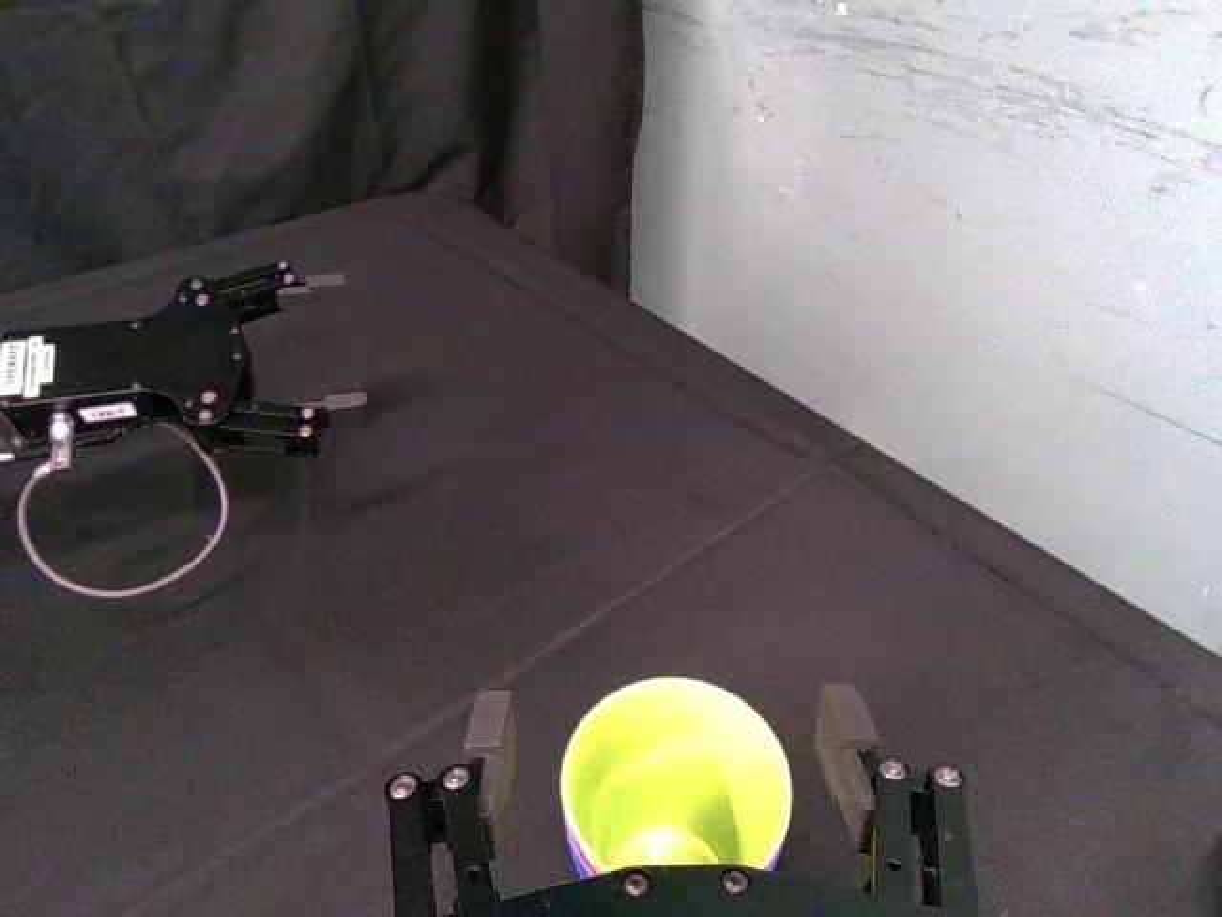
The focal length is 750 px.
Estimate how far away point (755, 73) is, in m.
0.766
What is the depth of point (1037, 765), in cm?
31.9
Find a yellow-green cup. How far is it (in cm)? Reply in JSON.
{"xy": [676, 772], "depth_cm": 25.9}
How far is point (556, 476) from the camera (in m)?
0.463
